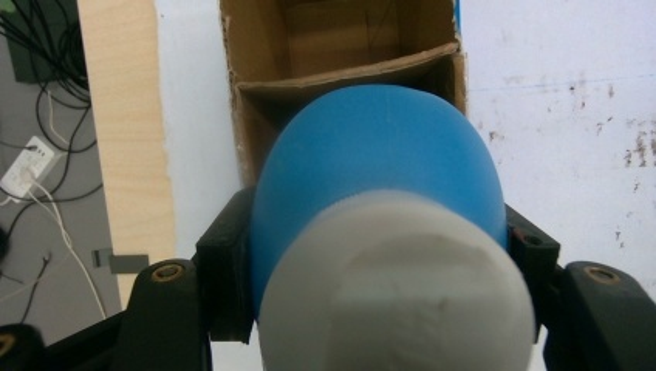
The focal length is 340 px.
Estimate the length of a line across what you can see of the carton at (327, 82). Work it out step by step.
Actual size ≈ 9.8 cm
Endpoints: (233, 93), (463, 67)
Apparent size = √((463 - 233)² + (93 - 67)²) = 231 px
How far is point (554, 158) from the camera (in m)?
0.294
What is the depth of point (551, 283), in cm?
7.4
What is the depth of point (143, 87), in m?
0.338
